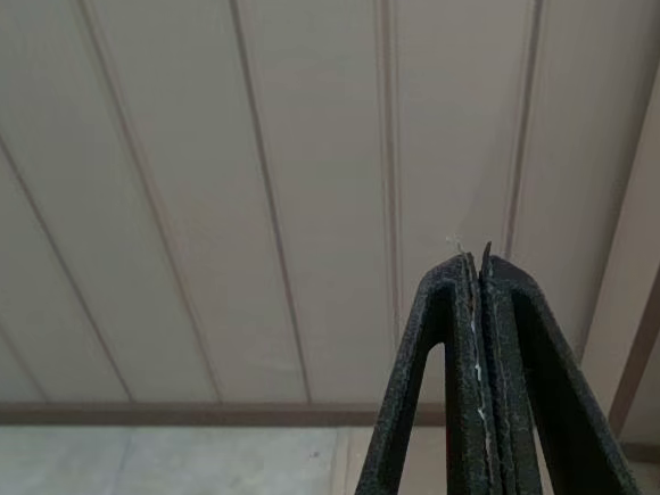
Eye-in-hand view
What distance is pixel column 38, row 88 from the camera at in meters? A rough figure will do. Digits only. 0.69
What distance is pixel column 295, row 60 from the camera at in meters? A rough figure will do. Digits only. 0.65
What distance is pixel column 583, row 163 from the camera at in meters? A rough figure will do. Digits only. 0.69
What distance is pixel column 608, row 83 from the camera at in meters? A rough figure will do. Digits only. 0.63
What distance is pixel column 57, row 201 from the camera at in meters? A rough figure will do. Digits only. 0.78
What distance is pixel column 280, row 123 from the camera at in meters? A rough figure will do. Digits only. 0.69
